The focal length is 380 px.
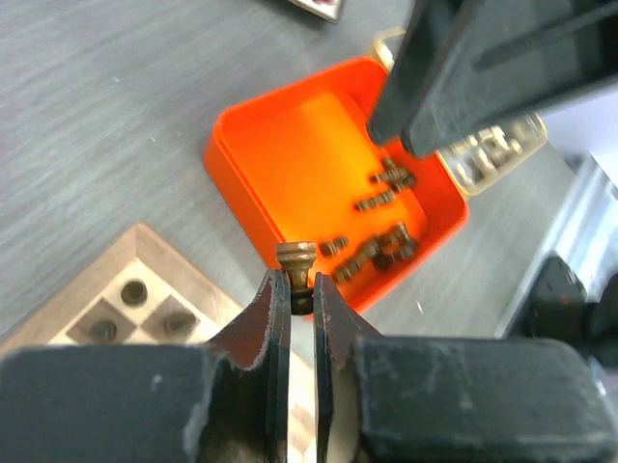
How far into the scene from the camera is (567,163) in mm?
606

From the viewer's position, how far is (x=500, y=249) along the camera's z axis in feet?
1.476

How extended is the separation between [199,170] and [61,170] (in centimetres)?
10.0

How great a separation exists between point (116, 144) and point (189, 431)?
31.5 centimetres

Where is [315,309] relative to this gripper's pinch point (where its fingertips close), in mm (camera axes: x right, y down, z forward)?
(5, 3, -45)

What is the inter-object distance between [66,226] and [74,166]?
46mm

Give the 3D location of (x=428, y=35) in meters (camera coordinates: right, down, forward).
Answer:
(0.056, -0.094, 0.177)

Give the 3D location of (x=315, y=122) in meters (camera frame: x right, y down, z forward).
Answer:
(0.005, -0.110, 0.377)

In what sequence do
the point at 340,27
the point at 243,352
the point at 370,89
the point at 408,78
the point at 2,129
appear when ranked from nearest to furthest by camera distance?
the point at 243,352, the point at 408,78, the point at 2,129, the point at 370,89, the point at 340,27

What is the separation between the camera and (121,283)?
0.832ft

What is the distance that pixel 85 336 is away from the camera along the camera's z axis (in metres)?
0.238

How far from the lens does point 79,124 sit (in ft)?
0.947

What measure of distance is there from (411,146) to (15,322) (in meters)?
0.269

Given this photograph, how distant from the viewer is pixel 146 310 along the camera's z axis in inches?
10.08

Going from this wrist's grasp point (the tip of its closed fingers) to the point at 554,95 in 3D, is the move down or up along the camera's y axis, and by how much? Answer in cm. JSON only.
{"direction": "up", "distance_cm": 6.8}

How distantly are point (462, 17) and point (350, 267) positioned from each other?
0.239 m

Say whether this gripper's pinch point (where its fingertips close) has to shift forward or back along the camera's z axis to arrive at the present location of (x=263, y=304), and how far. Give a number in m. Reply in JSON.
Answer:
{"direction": "back", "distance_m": 0.044}

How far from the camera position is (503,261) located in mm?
447

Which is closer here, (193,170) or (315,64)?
(193,170)

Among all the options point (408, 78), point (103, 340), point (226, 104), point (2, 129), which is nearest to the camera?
point (408, 78)

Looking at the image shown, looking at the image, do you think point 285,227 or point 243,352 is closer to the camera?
point 243,352

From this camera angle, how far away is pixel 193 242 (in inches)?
11.96

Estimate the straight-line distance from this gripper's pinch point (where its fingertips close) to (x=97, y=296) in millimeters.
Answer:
168

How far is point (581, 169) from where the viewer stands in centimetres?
56.6

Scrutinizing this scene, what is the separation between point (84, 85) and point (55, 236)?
0.124 meters

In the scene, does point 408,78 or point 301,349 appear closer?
point 408,78

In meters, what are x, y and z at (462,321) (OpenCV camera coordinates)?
(0.161, 0.093, 0.400)
